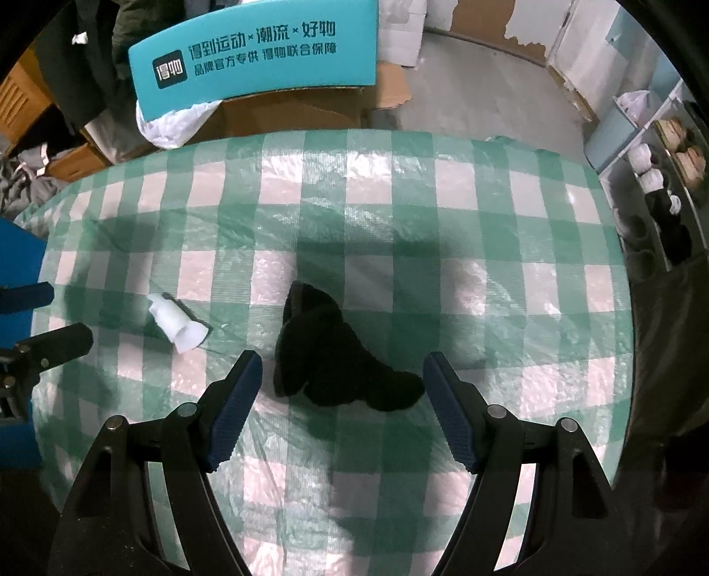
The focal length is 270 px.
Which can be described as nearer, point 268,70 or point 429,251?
point 429,251

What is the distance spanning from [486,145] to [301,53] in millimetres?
248

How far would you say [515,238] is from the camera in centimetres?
15.9

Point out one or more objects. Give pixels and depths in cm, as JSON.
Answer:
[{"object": "white roll", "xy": [177, 324], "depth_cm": 15.5}, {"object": "checked worktop", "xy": [487, 199], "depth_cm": 16.4}]

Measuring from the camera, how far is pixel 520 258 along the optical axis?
0.156m

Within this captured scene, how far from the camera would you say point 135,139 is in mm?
503

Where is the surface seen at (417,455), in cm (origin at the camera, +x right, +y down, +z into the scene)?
(4.6, 10.4, 14.1)

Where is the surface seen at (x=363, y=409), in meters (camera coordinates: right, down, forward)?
(0.012, 0.073, 0.152)

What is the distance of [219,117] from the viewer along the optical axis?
0.313 metres

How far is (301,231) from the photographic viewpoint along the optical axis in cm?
17.3

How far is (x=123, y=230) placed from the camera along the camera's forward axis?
180 mm

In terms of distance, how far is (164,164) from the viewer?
0.591 ft

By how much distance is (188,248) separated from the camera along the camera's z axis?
6.93 inches

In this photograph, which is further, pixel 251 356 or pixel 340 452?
pixel 340 452

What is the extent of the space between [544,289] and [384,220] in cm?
12.1

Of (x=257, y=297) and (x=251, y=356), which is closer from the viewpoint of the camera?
(x=251, y=356)

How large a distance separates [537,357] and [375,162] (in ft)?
0.560

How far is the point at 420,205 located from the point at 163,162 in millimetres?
212
